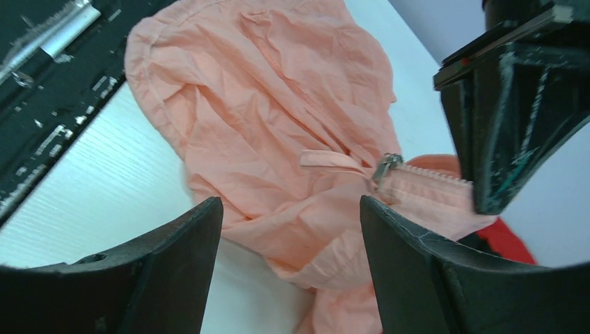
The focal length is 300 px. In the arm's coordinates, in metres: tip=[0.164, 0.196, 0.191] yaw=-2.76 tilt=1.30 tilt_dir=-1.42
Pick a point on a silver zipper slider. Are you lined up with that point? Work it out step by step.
Silver zipper slider: at (392, 160)
Where the gripper would land if it went straight down: (169, 234)
Offset right in the picture ≈ 0.066 m
Offset up in the picture ≈ 0.033 m
Picture right, in the arm's axes = (cos(yaw), sin(yaw)) = (cos(-2.76), sin(-2.76)) = (-0.928, -0.372)
Picture up, in the arm's axes = (-sin(yaw), cos(yaw)) = (0.372, -0.928)
Move = offset right · picture right + offset up · picture up = 0.066 · (-0.928, -0.372) + 0.033 · (0.372, -0.928) = (-0.049, -0.055) m
New position = tip + move = (0.164, 0.196) + (-0.049, -0.055) = (0.115, 0.141) m
Distance to move = √((-0.049)² + (-0.055)²) = 0.074 m
Lined up (within 0.02 m)? 0.074 ≥ 0.02, so no
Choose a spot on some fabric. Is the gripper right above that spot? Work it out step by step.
Fabric: at (261, 76)
Where the gripper would land if it went straight down: (169, 234)
Offset right in the picture ≈ 0.074 m
Offset up in the picture ≈ 0.193 m
Picture right, in the arm's axes = (cos(yaw), sin(yaw)) = (cos(-2.76), sin(-2.76)) = (-0.928, -0.372)
Picture up, in the arm's axes = (-sin(yaw), cos(yaw)) = (0.372, -0.928)
Move = offset right · picture right + offset up · picture up = 0.074 · (-0.928, -0.372) + 0.193 · (0.372, -0.928) = (0.003, -0.207) m
New position = tip + move = (0.164, 0.196) + (0.003, -0.207) = (0.167, -0.011) m
Distance to move = √(0.003² + (-0.207)²) = 0.207 m
Lined up (within 0.02 m)? 0.207 ≥ 0.02, so no
